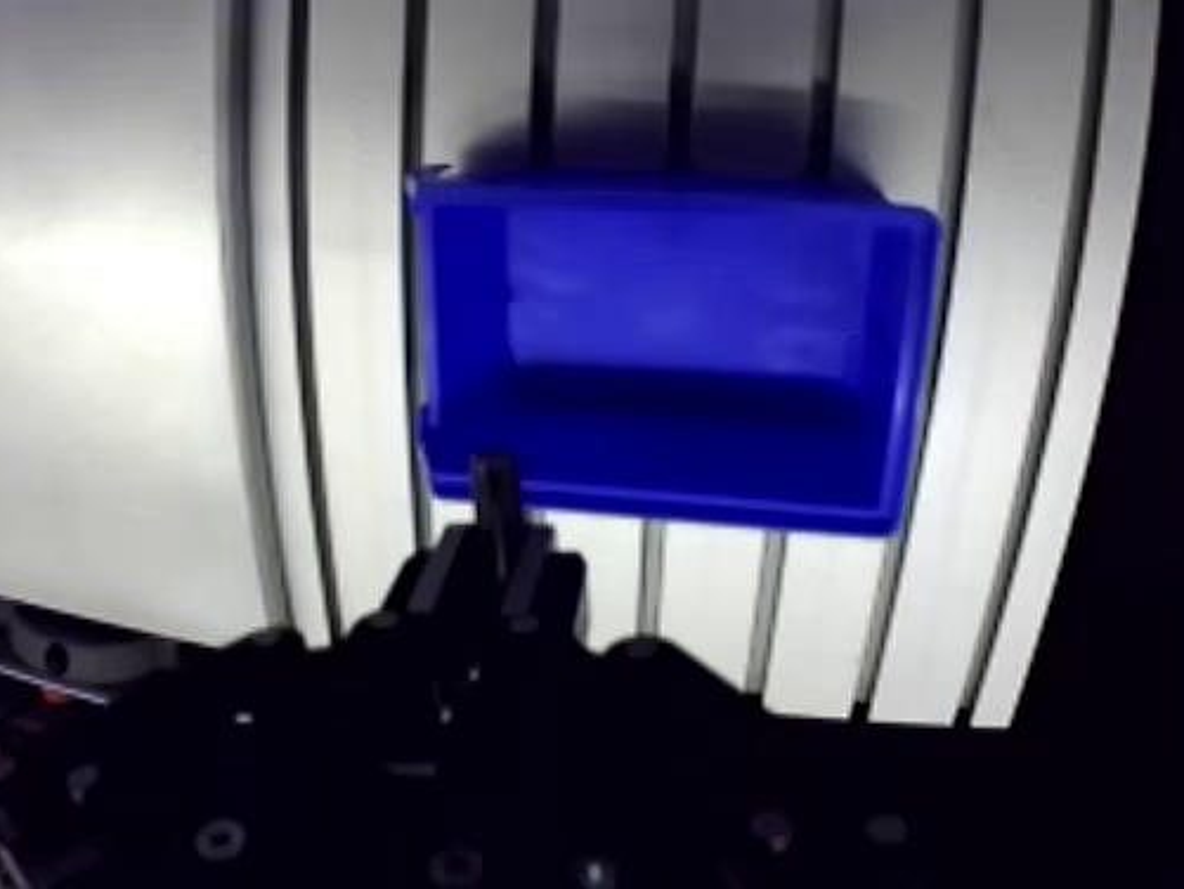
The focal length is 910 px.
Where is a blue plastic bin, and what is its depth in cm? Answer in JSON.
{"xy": [679, 320], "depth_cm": 33.5}
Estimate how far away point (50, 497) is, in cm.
38.5
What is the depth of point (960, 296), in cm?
32.0
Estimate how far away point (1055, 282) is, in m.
0.314
